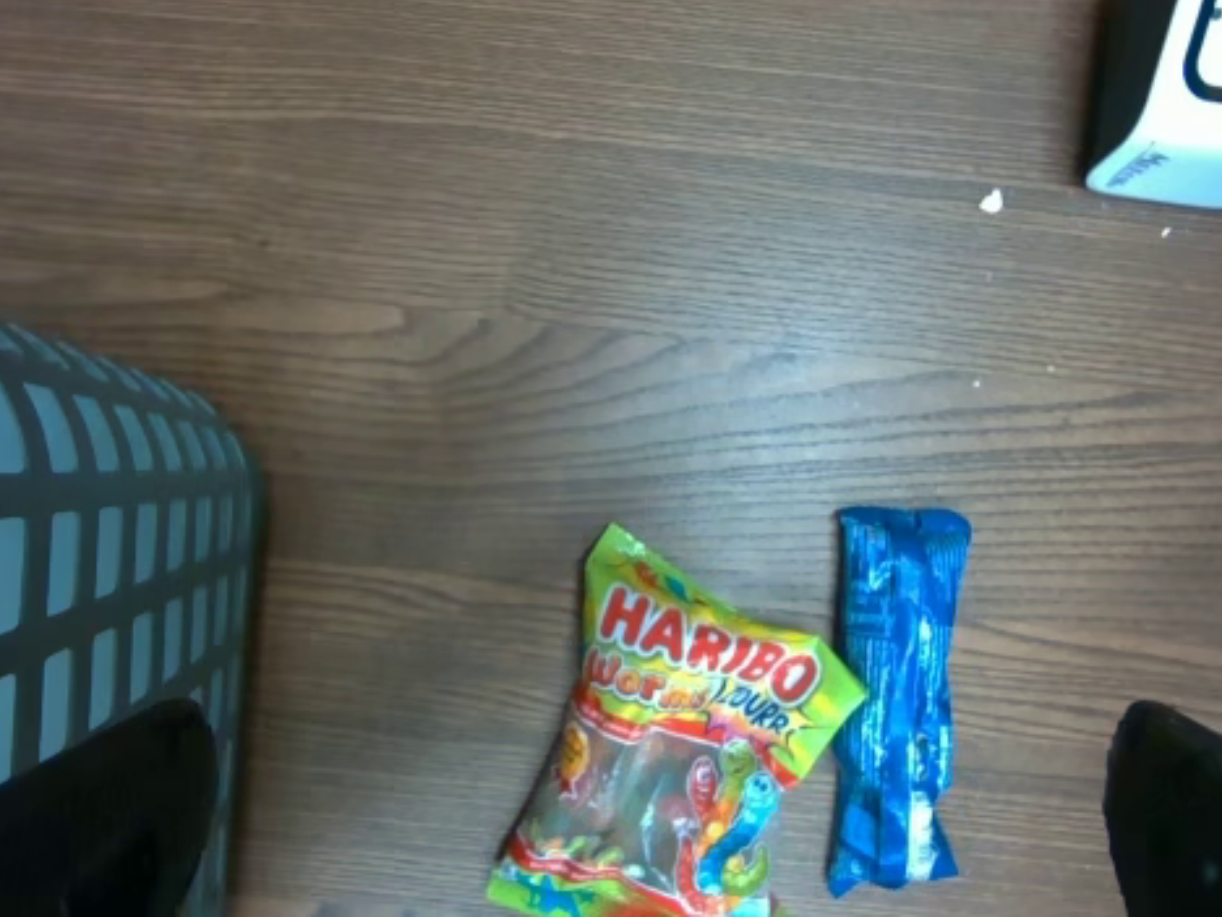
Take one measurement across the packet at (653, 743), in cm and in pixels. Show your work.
Physical size: about 10.9 cm
Endpoints: (564, 717), (794, 786)
Size in pixels = sqrt((794 - 564)^2 + (786 - 717)^2) = 240 px
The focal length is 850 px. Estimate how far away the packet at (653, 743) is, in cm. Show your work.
Distance from the camera = focal length * physical size / size in pixels = 850 * 10.9 / 240 = 38.6 cm
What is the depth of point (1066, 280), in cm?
41.6
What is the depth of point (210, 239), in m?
0.40
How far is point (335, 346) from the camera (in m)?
0.40
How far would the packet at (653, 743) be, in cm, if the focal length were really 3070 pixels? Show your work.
Distance from the camera = focal length * physical size / size in pixels = 3070 * 10.9 / 240 = 139.4 cm
